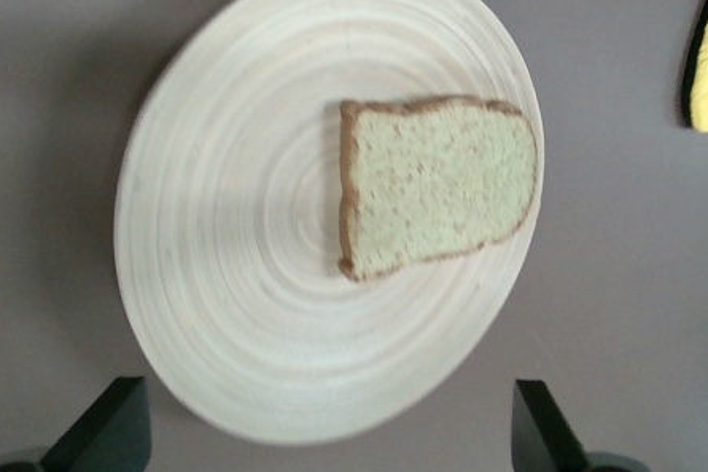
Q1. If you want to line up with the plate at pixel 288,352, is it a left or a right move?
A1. left

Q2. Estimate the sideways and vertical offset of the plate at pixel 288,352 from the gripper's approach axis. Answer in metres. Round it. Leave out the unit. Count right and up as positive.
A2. -0.04, -0.07

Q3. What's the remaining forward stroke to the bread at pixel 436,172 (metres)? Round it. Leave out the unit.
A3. 0.25

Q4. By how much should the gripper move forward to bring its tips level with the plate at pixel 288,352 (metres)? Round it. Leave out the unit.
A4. 0.23

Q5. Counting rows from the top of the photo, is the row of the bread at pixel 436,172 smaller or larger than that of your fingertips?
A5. smaller

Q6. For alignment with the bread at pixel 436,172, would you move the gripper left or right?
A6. right

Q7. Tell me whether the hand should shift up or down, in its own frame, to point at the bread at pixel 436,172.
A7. up

